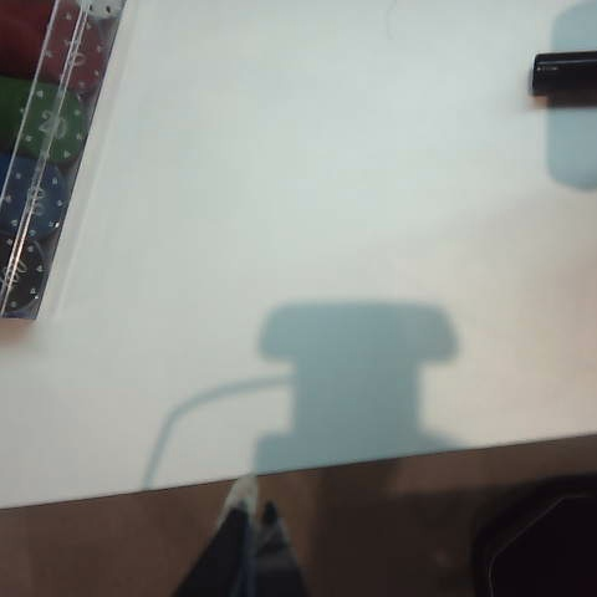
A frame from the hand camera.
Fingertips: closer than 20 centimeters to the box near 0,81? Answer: no
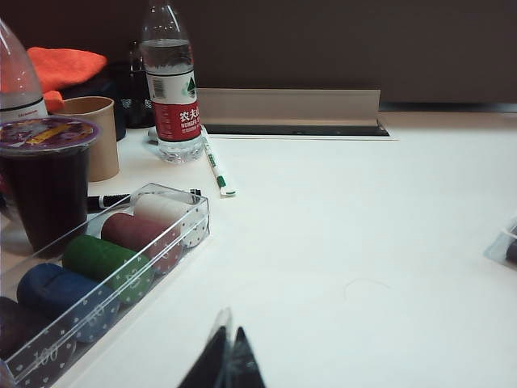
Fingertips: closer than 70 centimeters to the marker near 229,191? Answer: yes
